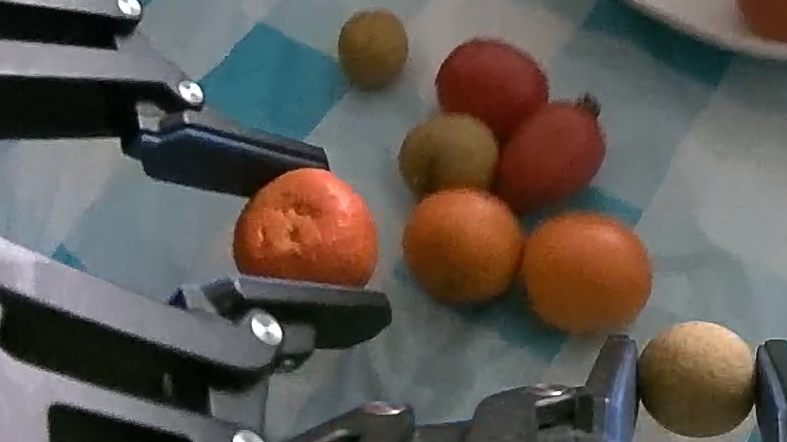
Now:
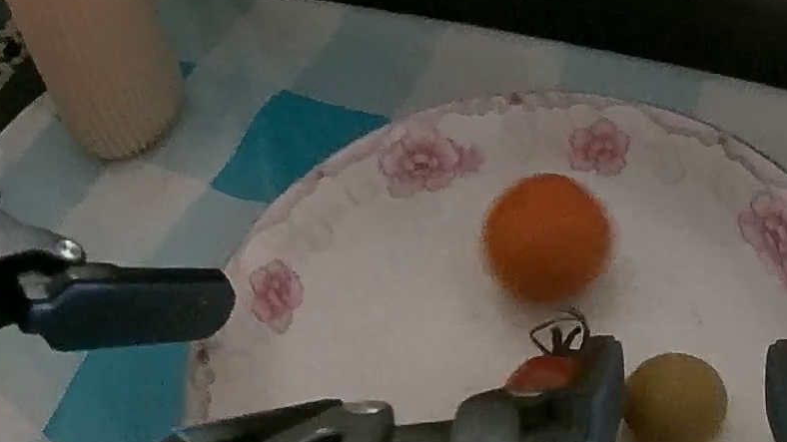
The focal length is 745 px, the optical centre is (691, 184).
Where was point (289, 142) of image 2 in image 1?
out of view
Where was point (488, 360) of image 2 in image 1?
out of view
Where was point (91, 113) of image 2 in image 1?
out of view
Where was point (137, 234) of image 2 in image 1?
out of view
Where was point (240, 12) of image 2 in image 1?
out of view
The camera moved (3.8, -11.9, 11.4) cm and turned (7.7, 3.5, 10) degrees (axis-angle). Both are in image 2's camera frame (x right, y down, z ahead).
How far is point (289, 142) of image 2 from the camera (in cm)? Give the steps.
Match in image 1: out of view, so can't triangulate
Depth by eye ≈ 25.3 cm
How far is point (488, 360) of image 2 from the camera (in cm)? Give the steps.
Match in image 1: out of view, so can't triangulate
Depth by eye ≈ 19.6 cm
